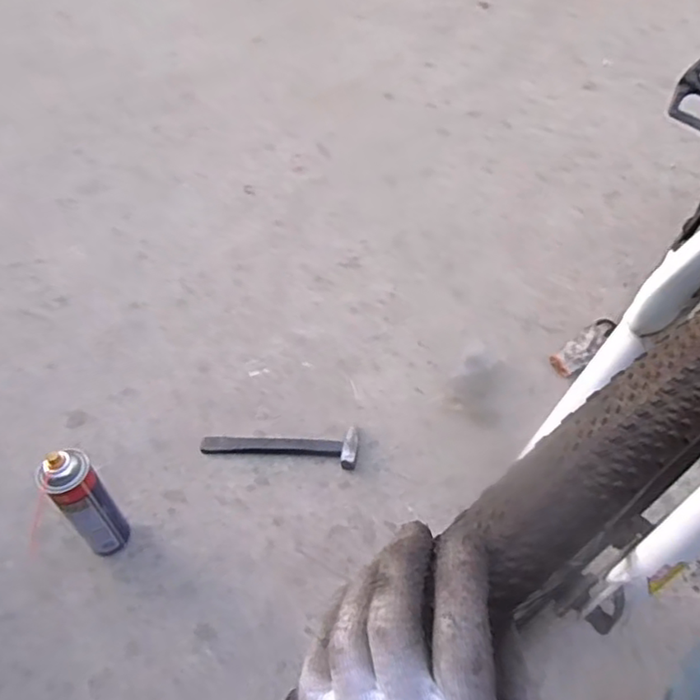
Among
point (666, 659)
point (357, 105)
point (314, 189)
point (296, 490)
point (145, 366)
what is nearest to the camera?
point (666, 659)

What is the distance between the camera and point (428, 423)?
1.098 m

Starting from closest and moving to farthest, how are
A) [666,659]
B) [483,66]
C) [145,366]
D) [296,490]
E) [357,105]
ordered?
[666,659] < [296,490] < [145,366] < [357,105] < [483,66]

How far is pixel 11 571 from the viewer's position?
1001 millimetres

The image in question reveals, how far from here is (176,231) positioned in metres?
1.518

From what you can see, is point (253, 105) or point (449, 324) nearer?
point (449, 324)

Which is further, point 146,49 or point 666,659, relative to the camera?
point 146,49

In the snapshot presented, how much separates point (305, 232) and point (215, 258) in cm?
22.0

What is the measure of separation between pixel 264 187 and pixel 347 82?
0.651 meters

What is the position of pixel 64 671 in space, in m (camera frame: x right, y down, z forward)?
(-0.391, 0.441, 0.854)

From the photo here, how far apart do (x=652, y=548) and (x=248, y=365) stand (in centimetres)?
84.1

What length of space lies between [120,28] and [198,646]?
222.0 centimetres

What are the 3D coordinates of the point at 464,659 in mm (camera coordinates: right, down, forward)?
(50, 135, 272)

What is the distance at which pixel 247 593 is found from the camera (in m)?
0.933

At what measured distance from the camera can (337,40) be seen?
2195 millimetres

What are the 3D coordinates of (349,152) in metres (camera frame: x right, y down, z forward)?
(-0.001, -0.541, 1.706)

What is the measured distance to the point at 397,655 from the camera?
0.280 metres

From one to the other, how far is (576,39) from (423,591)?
2348mm

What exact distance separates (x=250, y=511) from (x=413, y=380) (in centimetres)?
38.6

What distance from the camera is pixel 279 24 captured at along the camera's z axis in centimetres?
227.9

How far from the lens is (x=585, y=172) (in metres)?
1.662

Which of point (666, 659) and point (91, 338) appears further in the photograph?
point (91, 338)

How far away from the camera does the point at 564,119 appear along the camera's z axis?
1820mm
